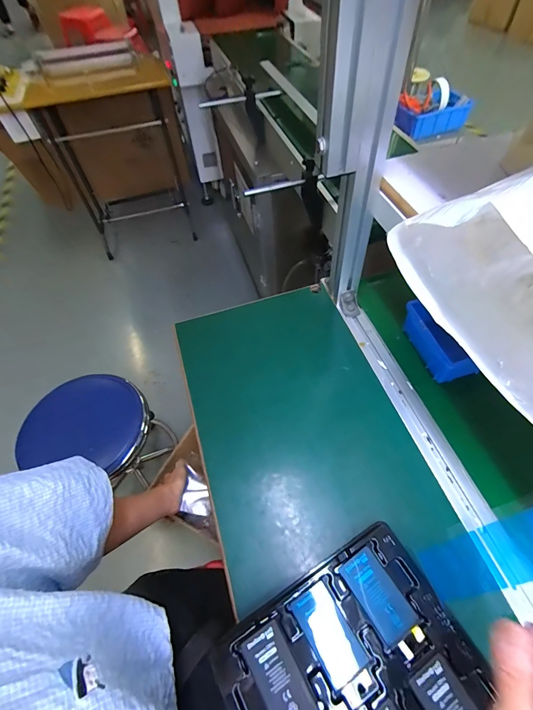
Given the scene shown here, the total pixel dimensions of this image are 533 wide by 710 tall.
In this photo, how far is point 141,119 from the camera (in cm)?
136.9

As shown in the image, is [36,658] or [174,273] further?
[174,273]

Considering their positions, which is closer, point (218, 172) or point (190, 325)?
point (190, 325)

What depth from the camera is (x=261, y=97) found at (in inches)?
35.97

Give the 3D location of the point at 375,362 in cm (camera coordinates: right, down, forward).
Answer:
(18.4, 1.4, 55.3)

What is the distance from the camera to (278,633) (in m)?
0.33

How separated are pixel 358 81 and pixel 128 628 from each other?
0.59 metres

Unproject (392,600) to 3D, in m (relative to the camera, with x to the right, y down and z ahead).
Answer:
(0.133, 0.259, 0.339)

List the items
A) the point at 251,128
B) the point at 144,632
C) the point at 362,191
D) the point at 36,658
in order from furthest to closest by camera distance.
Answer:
1. the point at 251,128
2. the point at 362,191
3. the point at 144,632
4. the point at 36,658

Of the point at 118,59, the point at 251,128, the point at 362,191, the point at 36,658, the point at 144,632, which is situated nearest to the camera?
the point at 36,658

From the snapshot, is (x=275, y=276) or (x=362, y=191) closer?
(x=362, y=191)

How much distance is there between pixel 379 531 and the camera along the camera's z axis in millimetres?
372

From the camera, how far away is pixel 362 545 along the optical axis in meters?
0.37

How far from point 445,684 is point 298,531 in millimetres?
195

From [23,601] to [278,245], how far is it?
1.12 m

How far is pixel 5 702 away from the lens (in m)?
0.20

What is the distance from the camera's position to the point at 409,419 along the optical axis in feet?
1.63

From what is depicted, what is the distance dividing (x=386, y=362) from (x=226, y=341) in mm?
283

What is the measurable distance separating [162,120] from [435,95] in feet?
3.40

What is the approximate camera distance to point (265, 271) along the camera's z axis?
1.31m

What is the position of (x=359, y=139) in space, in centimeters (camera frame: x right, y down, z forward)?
(11.0, -25.2, 39.5)

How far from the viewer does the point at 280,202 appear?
101.5 cm

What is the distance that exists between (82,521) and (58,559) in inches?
2.15
